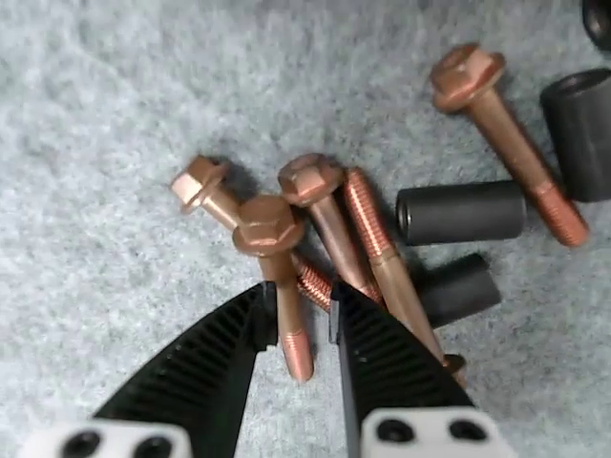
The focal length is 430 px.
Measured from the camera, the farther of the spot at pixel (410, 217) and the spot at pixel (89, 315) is the spot at pixel (89, 315).
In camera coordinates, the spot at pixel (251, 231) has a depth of 0.13 m.
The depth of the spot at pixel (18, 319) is 0.16 m.
